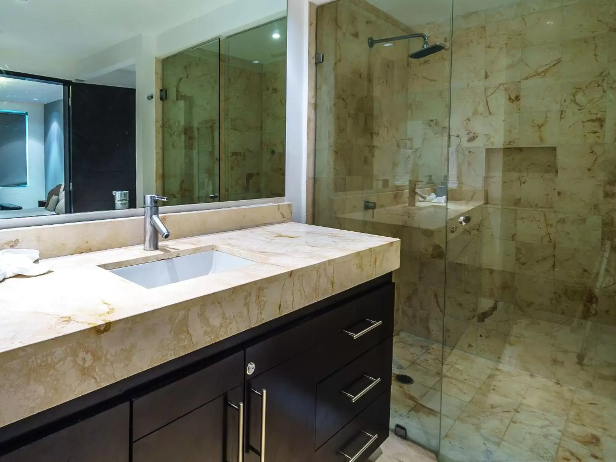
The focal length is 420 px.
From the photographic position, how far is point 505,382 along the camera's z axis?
2.42m

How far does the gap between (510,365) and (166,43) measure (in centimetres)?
244

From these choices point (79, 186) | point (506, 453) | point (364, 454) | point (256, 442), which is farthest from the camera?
point (506, 453)

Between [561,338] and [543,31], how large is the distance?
5.56 ft

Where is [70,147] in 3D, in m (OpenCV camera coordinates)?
(-0.74, -0.26, 1.27)

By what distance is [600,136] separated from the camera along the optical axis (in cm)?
231

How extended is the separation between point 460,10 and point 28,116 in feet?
7.26

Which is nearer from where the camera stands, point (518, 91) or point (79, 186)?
point (79, 186)

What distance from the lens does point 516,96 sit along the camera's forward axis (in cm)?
257

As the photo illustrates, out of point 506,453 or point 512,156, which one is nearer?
point 506,453

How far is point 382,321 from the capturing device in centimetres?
158

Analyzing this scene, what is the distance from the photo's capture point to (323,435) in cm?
133

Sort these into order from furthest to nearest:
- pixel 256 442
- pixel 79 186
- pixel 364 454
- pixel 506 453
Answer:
1. pixel 506 453
2. pixel 364 454
3. pixel 79 186
4. pixel 256 442

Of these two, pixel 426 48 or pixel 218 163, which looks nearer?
pixel 218 163

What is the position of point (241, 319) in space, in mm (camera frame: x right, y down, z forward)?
(-157, 208, 982)

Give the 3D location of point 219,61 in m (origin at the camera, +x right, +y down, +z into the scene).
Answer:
(-0.38, -0.72, 1.76)

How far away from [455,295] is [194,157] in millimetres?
1839

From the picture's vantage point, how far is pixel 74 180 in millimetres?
1293

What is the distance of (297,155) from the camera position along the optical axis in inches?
88.9

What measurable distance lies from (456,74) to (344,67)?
0.73 meters

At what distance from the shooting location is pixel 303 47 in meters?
2.22

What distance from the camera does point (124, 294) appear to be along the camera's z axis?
0.87 metres

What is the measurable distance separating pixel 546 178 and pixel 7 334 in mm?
2655
